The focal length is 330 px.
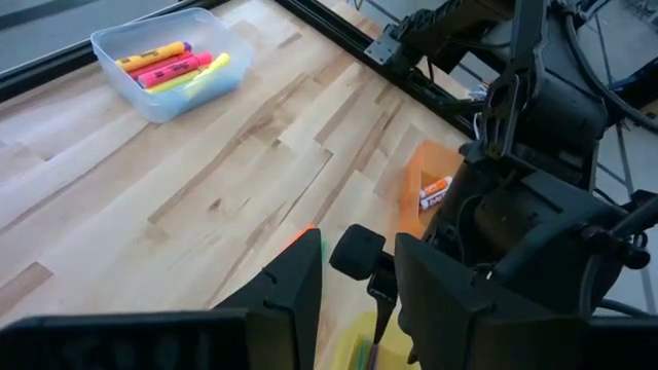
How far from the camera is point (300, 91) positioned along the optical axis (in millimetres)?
609

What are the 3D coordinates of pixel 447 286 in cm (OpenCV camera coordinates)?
(2.5, 2.1, 7.0)

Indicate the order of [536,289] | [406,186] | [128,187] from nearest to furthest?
[536,289], [128,187], [406,186]

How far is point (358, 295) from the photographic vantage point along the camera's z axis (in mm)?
447

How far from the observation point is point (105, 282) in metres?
0.346

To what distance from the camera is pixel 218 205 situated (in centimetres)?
43.8

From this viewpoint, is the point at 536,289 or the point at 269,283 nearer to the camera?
the point at 269,283

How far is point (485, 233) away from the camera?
0.706 ft

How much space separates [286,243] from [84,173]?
257 millimetres

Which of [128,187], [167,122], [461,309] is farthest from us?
[167,122]

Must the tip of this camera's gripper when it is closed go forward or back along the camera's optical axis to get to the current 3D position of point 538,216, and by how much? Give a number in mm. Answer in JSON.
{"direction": "forward", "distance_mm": 77}

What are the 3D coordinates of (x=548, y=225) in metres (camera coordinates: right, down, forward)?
(0.115, 0.020, 0.176)

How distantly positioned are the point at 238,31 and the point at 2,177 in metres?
0.435

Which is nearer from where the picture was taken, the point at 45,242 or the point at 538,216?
the point at 538,216

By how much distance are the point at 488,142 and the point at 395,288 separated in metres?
0.148

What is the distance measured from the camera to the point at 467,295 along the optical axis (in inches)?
2.60

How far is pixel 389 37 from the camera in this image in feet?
2.391

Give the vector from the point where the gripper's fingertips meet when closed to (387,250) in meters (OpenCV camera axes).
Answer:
(0.073, 0.074, 0.393)

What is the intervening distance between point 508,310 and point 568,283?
15.5cm

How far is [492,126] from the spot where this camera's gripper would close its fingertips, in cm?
17.1

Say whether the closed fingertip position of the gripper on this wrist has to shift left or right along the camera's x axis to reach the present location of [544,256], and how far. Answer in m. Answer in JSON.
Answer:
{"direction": "right", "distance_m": 0.101}

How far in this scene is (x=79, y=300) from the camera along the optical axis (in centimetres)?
33.0

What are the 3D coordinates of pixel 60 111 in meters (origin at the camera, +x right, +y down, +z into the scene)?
(-0.348, -0.098, 0.421)

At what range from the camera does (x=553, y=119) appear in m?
0.222

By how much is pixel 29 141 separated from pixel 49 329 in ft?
1.597

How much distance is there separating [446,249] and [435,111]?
1.809ft
